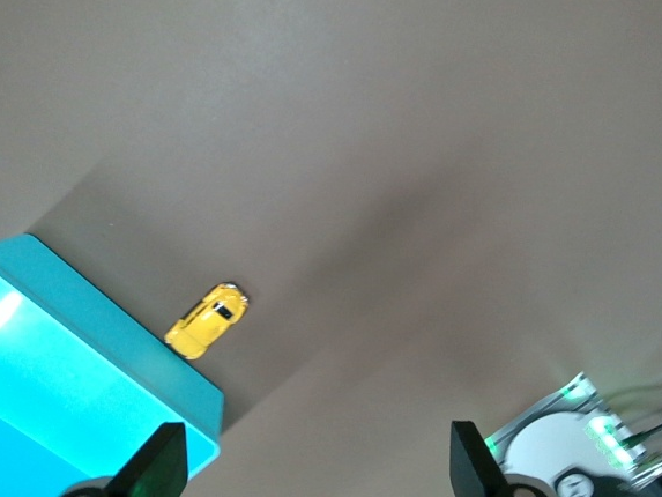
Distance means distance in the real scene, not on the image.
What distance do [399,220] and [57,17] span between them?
40.5cm

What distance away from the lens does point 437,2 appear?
0.466 m

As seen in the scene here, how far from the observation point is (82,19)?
1.475 ft

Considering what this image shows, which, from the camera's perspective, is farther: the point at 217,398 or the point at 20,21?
the point at 217,398

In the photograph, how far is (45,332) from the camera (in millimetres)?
545

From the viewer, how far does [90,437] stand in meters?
0.592

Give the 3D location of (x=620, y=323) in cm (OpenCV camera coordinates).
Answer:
(40.4, 10.4, 60.2)

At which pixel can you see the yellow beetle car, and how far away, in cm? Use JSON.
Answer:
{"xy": [207, 320], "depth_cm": 52.6}

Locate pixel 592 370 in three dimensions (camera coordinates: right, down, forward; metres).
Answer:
(0.377, 0.176, 0.623)

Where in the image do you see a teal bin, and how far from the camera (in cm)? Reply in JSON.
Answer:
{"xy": [79, 316], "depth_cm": 46.3}

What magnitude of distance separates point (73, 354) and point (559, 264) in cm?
62.3

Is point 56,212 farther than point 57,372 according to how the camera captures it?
No

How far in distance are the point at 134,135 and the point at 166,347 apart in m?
0.252

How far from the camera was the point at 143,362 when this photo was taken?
49.4cm

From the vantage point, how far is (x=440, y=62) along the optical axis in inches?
19.05

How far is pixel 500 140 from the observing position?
514 mm

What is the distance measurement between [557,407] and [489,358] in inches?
5.58

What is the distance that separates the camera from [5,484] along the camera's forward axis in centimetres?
55.9

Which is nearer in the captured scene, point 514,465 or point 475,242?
point 475,242
